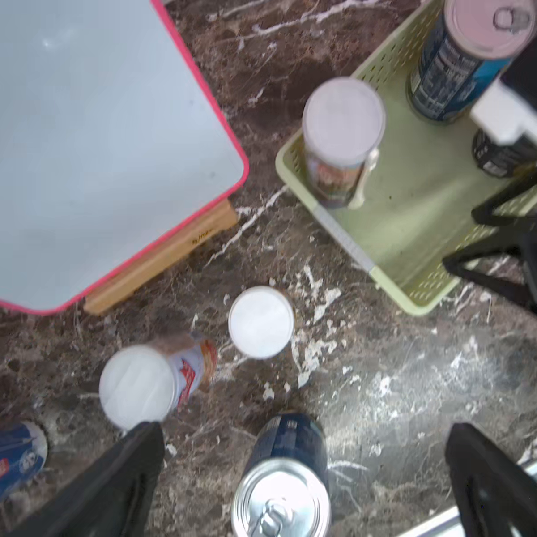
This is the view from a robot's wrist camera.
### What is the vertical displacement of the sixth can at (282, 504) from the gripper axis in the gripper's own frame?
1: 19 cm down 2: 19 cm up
1

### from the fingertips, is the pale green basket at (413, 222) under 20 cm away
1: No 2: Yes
1

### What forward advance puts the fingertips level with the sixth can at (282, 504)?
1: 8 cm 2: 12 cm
1

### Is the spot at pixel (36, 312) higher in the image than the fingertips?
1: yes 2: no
1

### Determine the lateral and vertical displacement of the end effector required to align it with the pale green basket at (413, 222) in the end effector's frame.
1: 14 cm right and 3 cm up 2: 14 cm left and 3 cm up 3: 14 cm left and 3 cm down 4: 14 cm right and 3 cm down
4

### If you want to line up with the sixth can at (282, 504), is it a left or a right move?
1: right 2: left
2

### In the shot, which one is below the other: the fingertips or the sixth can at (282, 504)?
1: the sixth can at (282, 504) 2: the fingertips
1

